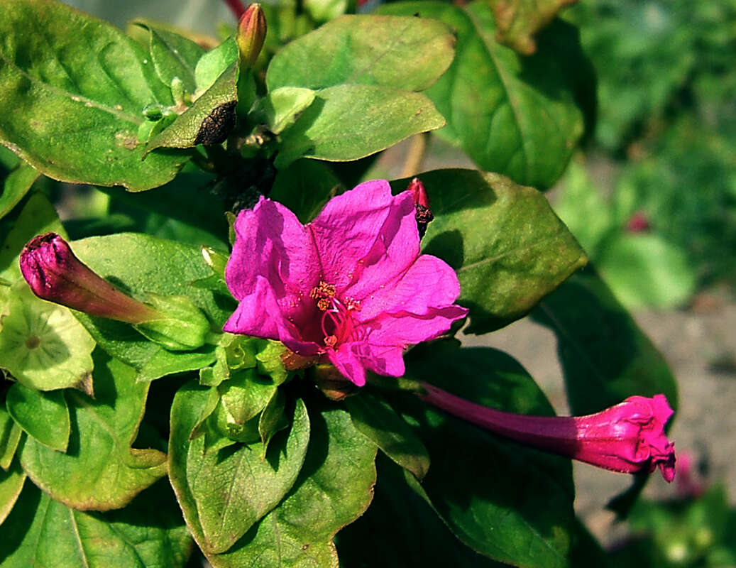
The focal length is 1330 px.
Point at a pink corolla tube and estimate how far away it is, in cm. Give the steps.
Position in the image: (580, 434)
Edges: (419, 396), (673, 445)
Size in pixels = √((673 − 419)² + (445 − 396)²) = 259 px
Physical size ≈ 3.7 cm
Depth = focal length × physical size / size in pixels = 1330 × 3.7 / 259 = 19.0 cm
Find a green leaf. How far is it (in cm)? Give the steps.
Position in the image: (496, 243)
Edges: (434, 171), (543, 296)
Size in pixels = √((543 − 434)² + (296 − 171)²) = 166 px
Physical size ≈ 2.4 cm
Depth = focal length × physical size / size in pixels = 1330 × 2.4 / 166 = 19.2 cm
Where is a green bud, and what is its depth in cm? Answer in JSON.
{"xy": [175, 324], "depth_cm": 17.4}
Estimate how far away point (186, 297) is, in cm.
17.6
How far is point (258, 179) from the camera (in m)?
0.18
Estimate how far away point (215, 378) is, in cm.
17.3
